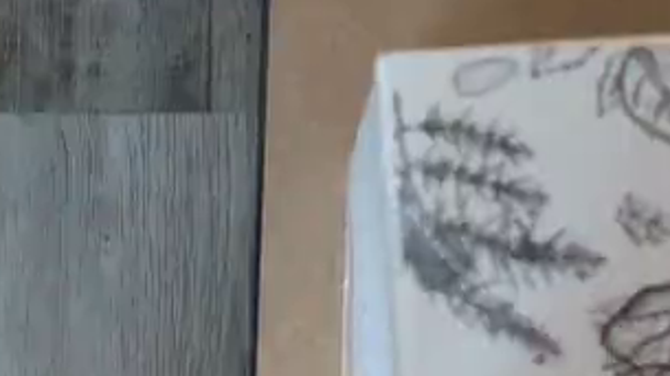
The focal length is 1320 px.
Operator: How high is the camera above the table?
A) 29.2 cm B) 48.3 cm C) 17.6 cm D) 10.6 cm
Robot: A
